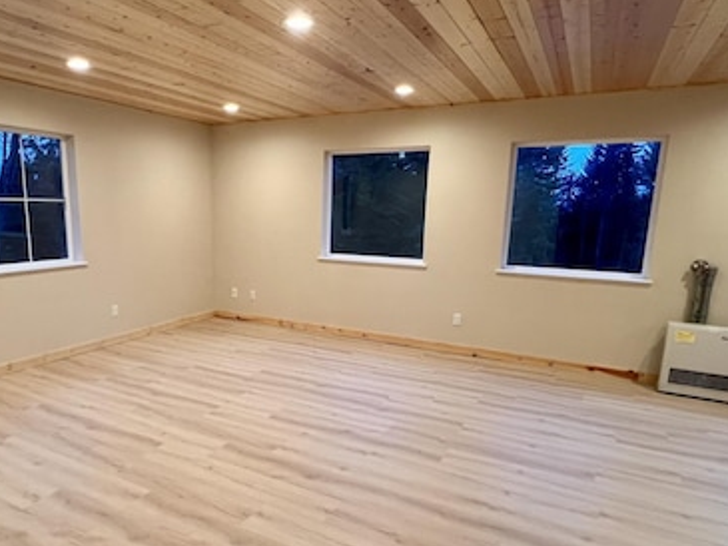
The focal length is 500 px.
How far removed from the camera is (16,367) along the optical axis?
151 inches

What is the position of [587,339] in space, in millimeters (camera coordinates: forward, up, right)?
(4783, -617, 1921)

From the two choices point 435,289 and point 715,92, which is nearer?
point 715,92

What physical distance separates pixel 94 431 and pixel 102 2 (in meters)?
2.38

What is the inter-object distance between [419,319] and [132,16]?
3738 millimetres

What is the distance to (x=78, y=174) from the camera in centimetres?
434

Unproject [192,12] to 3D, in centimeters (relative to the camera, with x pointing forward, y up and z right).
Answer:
(256, 132, -89)

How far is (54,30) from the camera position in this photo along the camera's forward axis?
2.70 m

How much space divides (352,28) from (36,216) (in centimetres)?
319

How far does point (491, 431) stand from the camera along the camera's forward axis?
333 centimetres

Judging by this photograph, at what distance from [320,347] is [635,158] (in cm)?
323

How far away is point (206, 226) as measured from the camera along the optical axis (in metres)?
6.02

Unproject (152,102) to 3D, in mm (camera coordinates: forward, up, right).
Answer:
(4627, 1599, -2027)

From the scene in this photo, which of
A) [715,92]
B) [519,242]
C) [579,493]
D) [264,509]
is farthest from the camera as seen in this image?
[519,242]

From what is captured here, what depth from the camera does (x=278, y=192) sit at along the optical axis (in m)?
5.75

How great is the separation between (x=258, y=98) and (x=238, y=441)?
10.1ft

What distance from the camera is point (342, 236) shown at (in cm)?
571

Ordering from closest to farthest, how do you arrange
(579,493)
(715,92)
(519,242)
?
(579,493) → (715,92) → (519,242)

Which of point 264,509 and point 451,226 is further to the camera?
point 451,226

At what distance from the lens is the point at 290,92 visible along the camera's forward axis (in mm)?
4370

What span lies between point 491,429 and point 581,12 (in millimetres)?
2388

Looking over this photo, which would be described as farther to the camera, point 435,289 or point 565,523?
point 435,289

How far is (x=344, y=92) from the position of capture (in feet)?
14.5
